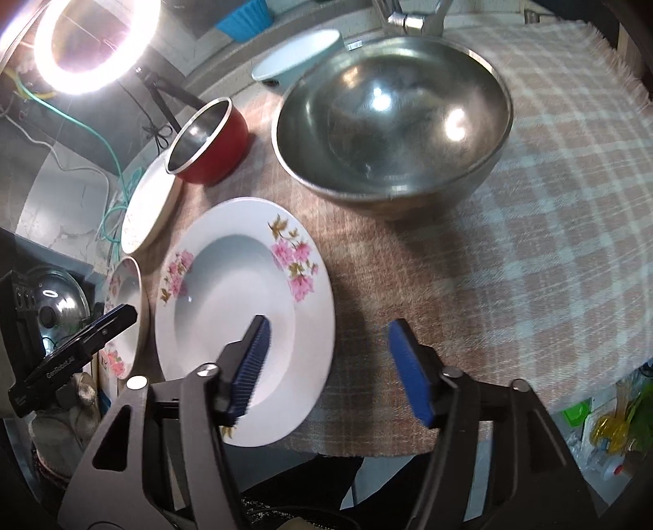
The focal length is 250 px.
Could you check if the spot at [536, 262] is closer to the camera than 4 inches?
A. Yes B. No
B
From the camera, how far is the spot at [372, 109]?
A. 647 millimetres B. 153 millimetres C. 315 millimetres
B
